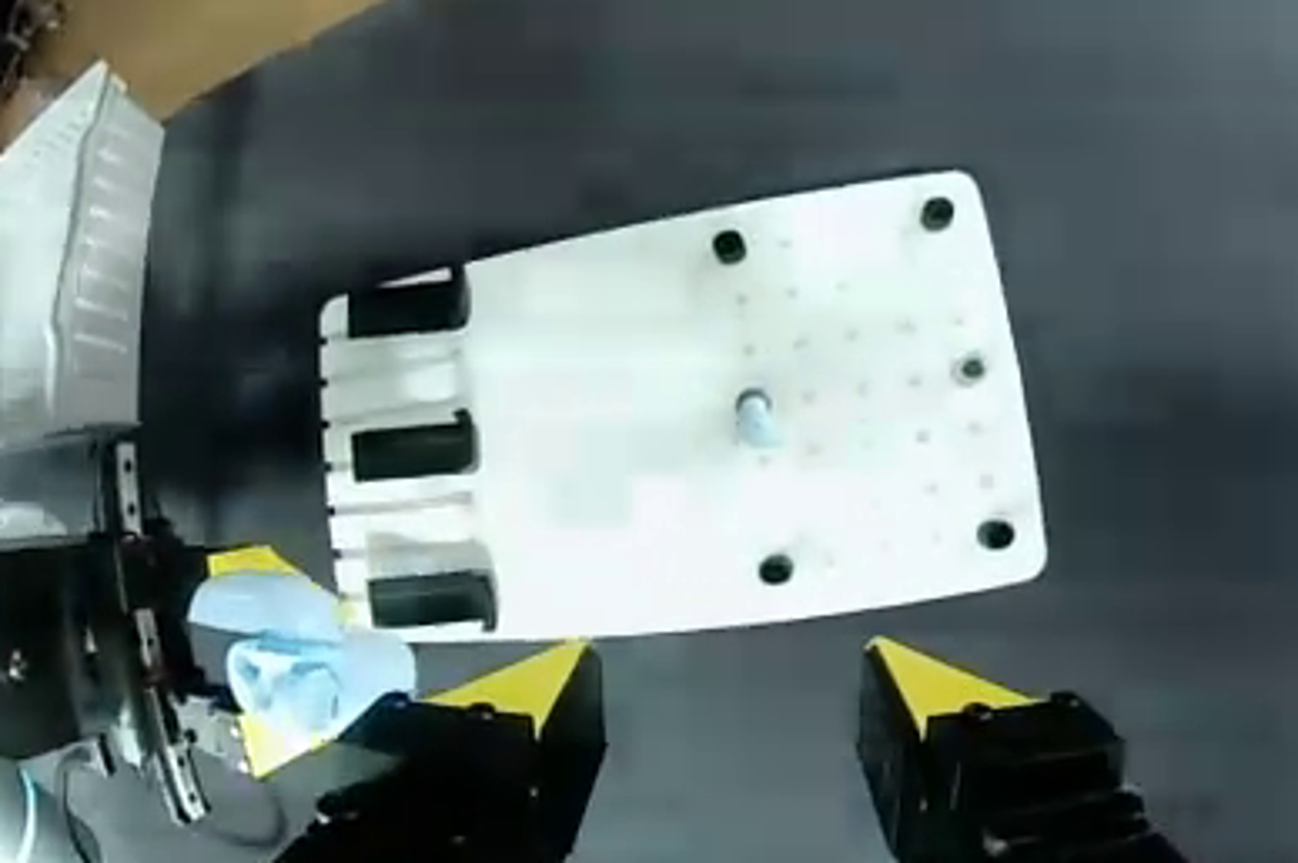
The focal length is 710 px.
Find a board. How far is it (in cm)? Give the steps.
Location: (861, 490)
Edge pixels: (638, 224), (701, 627)
Size in pixels = √((701 − 638)² + (627 − 224)²) = 408 px
True size ≈ 15.9 cm
Distance from the camera = focal length × true size / size in pixels = 710 × 15.9 / 408 = 27.7 cm
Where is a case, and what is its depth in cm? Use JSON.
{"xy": [296, 660], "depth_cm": 13.6}
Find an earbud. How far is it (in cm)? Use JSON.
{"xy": [754, 419], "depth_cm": 25.5}
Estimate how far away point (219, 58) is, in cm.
130.1
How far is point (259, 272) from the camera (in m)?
0.311
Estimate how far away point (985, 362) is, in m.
0.250
